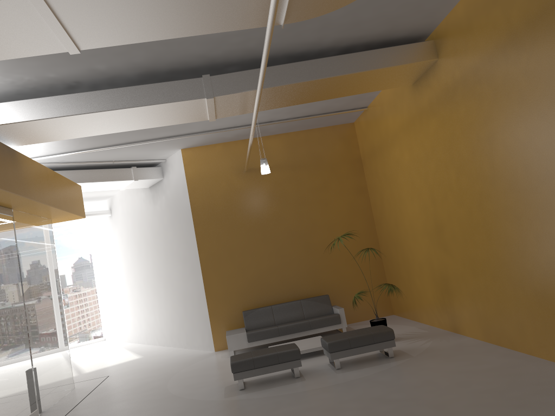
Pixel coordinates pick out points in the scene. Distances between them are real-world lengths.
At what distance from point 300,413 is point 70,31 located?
4.55 meters

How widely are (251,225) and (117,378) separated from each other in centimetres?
410

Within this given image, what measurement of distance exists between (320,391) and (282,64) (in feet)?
14.2

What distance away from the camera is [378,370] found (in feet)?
21.3

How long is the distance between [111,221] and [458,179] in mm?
11284

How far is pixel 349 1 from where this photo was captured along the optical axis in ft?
15.7

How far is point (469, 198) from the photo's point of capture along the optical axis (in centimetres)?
668

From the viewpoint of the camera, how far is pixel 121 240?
14.5 metres

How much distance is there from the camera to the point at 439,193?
7.54m

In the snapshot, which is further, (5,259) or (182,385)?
(182,385)

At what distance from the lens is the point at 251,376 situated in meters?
6.78

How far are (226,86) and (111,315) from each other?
11739 millimetres

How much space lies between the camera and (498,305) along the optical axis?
21.1 ft

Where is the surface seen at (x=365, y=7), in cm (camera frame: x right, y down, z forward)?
(106, -242, 581)

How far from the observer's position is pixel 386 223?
10211 mm

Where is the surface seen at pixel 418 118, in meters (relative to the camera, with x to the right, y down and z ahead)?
(2.30, -1.46, 7.83)

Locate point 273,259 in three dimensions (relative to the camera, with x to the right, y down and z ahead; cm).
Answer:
(-9, 115, 1066)

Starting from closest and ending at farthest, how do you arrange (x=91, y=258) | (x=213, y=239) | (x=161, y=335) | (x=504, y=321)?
(x=504, y=321) < (x=213, y=239) < (x=161, y=335) < (x=91, y=258)

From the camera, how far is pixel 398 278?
10091mm

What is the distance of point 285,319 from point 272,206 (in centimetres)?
252

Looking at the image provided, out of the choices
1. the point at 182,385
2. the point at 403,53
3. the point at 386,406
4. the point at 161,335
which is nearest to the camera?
the point at 386,406

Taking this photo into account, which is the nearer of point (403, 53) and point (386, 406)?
point (386, 406)

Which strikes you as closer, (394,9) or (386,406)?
(386,406)
